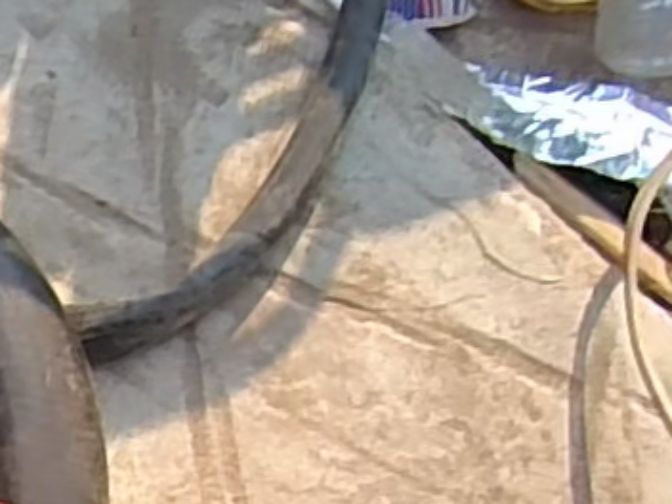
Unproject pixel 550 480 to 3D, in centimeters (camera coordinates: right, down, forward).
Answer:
(10.4, 11.5, 58.2)

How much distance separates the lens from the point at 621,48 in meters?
0.802

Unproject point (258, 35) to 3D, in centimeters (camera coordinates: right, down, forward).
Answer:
(-4.7, -12.6, 64.0)

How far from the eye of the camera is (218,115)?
63.3 centimetres

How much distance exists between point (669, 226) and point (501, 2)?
7.50 inches

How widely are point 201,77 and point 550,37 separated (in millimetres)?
288

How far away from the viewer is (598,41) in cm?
80.7

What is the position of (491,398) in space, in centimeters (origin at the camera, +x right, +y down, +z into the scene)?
(7.8, 7.6, 59.8)

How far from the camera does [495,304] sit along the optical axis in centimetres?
60.3

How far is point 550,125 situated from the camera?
783 millimetres

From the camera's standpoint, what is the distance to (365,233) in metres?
0.631

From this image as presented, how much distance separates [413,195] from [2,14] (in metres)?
0.263

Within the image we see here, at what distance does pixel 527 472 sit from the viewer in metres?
0.588

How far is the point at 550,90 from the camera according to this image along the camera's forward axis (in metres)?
0.789

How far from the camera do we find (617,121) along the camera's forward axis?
2.550 ft

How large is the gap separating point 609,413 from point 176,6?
327 millimetres

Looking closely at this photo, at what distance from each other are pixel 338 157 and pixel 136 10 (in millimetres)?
146
